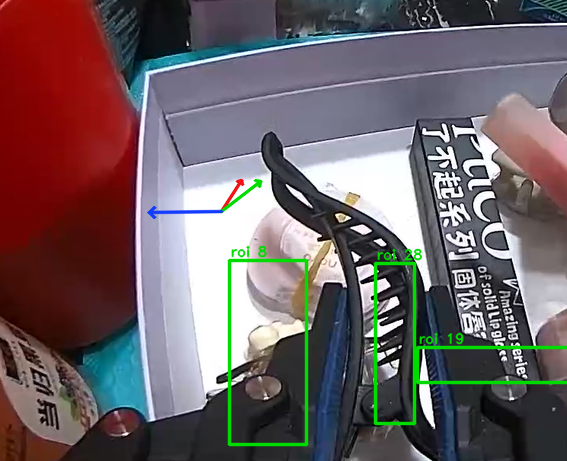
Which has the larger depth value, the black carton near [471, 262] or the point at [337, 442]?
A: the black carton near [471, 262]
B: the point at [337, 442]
A: the black carton near [471, 262]
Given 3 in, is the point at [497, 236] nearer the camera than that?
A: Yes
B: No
B: No
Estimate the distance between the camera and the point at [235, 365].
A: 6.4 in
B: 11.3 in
A: 6.4 in
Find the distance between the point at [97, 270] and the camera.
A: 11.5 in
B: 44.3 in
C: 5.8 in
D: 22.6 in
C: 5.8 in
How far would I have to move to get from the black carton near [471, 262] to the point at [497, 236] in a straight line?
0.6 in
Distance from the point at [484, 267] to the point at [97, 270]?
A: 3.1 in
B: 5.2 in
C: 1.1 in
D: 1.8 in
B: 5.2 in
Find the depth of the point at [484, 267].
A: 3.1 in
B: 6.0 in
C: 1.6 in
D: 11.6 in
B: 6.0 in
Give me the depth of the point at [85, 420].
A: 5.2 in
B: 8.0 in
A: 5.2 in
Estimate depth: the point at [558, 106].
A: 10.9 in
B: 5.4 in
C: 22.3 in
B: 5.4 in
